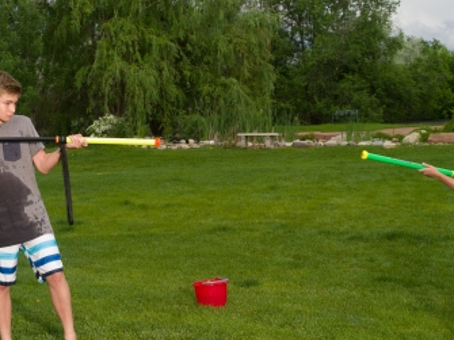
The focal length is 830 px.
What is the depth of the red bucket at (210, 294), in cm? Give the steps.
Edge pixels: (194, 291), (227, 291)
True size: about 28.9 cm
Size in the image = 227 - 194 = 33 px
Depth = focal length * true size / size in the image = 830 * 28.9 / 33 = 726.9 cm
